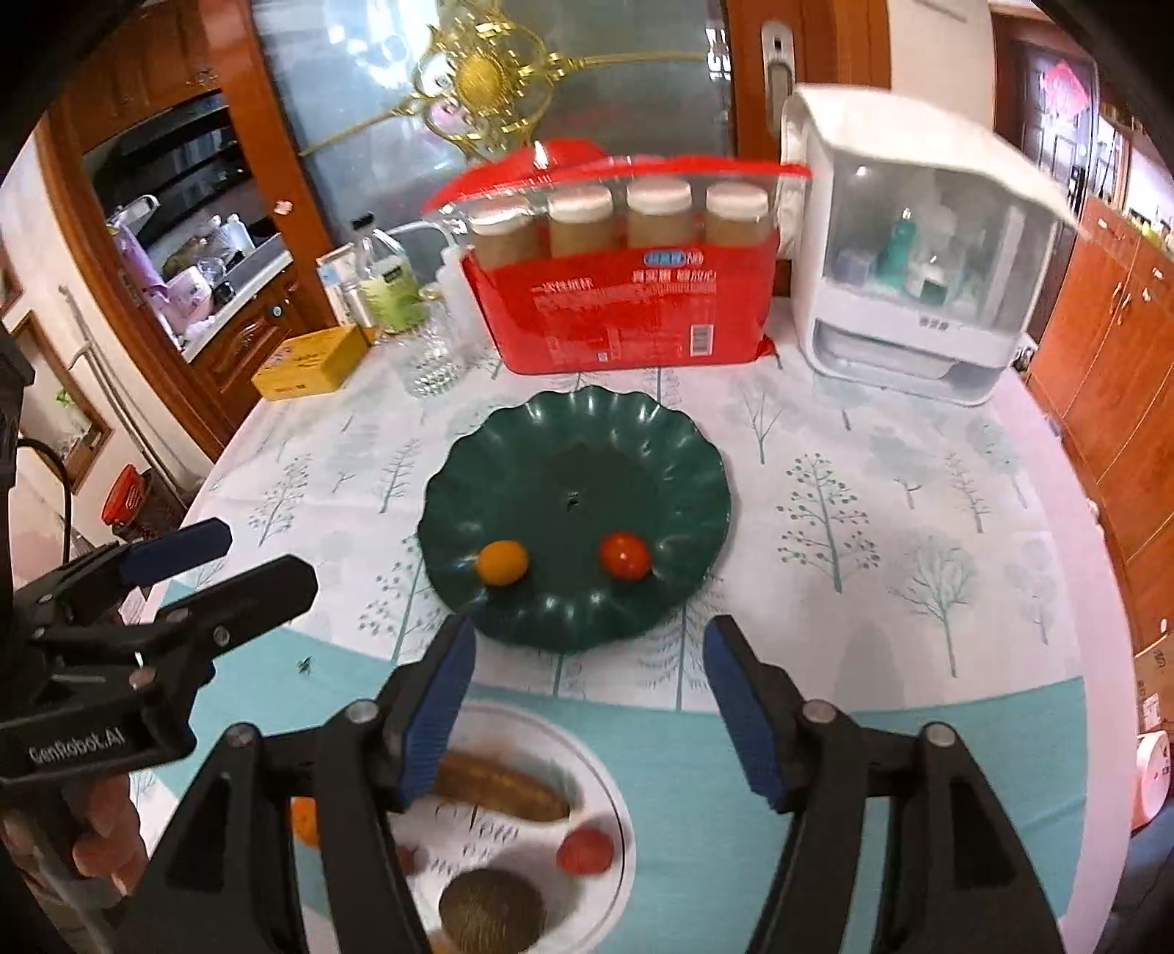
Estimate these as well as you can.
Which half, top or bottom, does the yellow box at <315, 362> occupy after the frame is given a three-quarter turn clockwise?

bottom

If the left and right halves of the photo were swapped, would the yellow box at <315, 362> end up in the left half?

no

